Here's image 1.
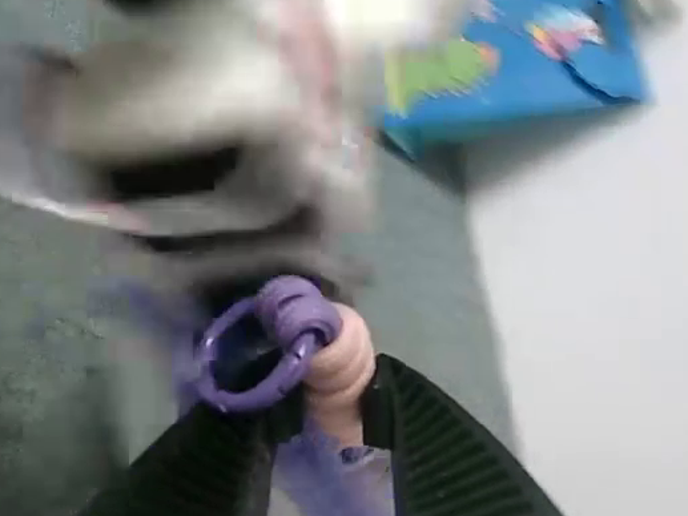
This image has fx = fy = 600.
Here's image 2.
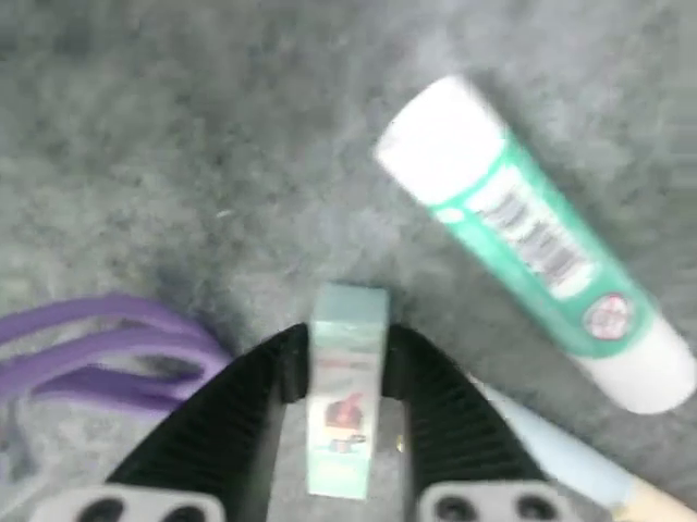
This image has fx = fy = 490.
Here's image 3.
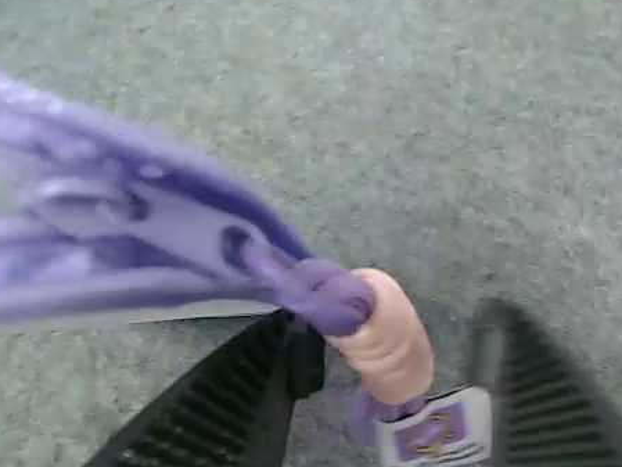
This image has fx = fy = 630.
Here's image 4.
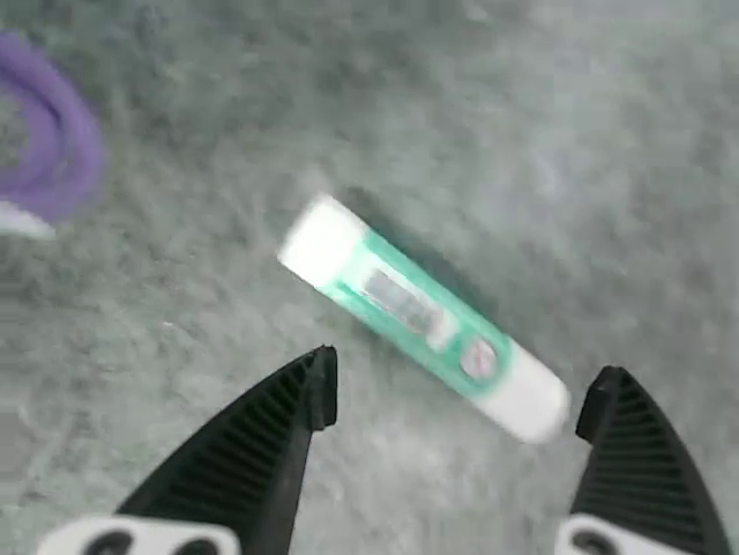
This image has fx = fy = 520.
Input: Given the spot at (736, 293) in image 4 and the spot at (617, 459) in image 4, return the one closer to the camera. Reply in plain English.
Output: Between the spot at (736, 293) in image 4 and the spot at (617, 459) in image 4, the one closer to the camera is the spot at (617, 459) in image 4.
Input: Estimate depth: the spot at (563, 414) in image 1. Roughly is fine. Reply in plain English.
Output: The camera sees the spot at (563, 414) in image 1 at a depth of 50 cm.
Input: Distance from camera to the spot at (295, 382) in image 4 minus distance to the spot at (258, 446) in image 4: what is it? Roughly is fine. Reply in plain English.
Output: The distance from the camera to the spot at (295, 382) in image 4 minus the distance to the spot at (258, 446) in image 4 comes out to 2 cm.
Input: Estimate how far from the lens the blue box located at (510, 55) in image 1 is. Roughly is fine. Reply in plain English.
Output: The blue box located at (510, 55) in image 1 sits 51 cm from the camera.
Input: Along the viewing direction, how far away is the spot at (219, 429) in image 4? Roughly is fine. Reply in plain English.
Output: Measured from the camera, the spot at (219, 429) in image 4 is 10 cm away.
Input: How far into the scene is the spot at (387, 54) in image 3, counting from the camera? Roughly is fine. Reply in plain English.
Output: The spot at (387, 54) in image 3 appears at a camera distance of 33 cm.
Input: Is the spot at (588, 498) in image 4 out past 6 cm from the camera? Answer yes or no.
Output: yes
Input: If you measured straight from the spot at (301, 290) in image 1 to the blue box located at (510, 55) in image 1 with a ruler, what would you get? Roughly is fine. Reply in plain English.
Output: The segment joining the spot at (301, 290) in image 1 and the blue box located at (510, 55) in image 1 has a length of 45 cm.
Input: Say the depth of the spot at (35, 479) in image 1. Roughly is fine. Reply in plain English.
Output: Judging by eye, the spot at (35, 479) in image 1 is 28 cm from the camera.
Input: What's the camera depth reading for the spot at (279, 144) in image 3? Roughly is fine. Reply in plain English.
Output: The camera sees the spot at (279, 144) in image 3 at a depth of 32 cm.
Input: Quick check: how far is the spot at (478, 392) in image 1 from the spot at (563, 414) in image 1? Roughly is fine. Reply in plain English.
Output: Between the spot at (478, 392) in image 1 and the spot at (563, 414) in image 1, the distance is 7 cm.
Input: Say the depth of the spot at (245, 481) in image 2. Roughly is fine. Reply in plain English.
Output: The spot at (245, 481) in image 2 sits 8 cm from the camera.
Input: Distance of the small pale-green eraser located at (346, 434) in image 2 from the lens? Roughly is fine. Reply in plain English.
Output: The camera is separated from the small pale-green eraser located at (346, 434) in image 2 by 13 cm.
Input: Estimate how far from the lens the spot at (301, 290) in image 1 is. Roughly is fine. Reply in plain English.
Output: The z-distance from the camera to the spot at (301, 290) in image 1 is 12 cm.
